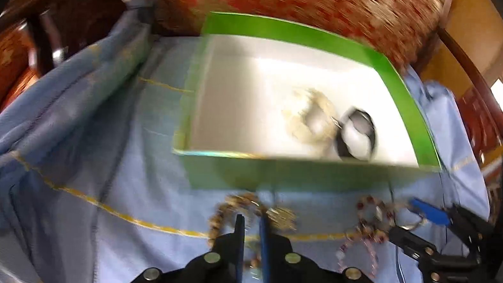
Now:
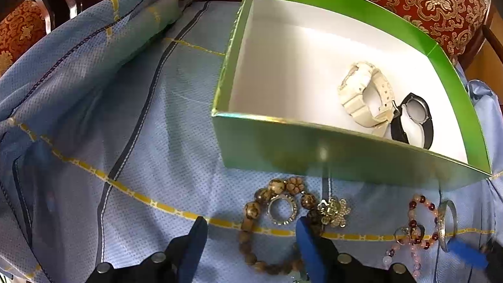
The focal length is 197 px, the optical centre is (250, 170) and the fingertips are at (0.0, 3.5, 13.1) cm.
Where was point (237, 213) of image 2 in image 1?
[204, 225]
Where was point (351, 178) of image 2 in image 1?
[298, 189]
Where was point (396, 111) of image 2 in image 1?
[339, 127]
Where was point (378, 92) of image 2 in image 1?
[323, 112]
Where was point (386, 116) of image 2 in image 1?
[328, 134]
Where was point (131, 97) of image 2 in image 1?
[109, 133]
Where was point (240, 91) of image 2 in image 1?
[201, 125]
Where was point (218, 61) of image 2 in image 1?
[182, 97]
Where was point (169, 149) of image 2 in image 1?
[145, 177]
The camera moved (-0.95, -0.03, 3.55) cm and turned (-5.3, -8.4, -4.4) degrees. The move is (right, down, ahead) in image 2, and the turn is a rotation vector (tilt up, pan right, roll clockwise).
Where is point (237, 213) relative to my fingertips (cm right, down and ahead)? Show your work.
In image 1: (204, 225)
Lens distortion: too large to triangulate
Depth ≈ 13.2 cm
Right of the camera = (x - centre x) · depth / focal length = (237 - 250) · 13.2 / 197 = -0.9 cm
Down from the camera = (y - centre y) · depth / focal length = (213 - 170) · 13.2 / 197 = 2.9 cm
Offset = (right, down, depth) - fingertips = (-0.9, 2.9, 13.2) - (0.0, 3.5, 13.1) = (-0.9, -0.6, 0.1) cm
Is that point where the fingertips would close? yes
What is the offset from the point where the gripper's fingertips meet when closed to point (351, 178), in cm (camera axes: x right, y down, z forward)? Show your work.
In image 1: (298, 189)
Lens distortion: too large to triangulate
Depth ≈ 13.6 cm
Right of the camera ≈ 7.8 cm
Down from the camera ≈ 0.6 cm
Offset = (right, down, depth) - fingertips = (7.8, 0.6, 13.6) - (0.0, 3.5, 13.1) = (7.8, -2.9, 0.5) cm
Is that point where the fingertips would close? no
